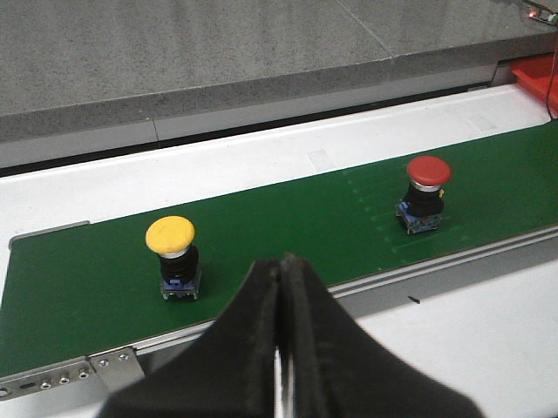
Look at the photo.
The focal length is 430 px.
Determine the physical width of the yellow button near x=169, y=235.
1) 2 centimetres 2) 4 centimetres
2) 4 centimetres
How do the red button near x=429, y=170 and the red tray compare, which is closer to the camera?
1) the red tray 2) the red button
2) the red button
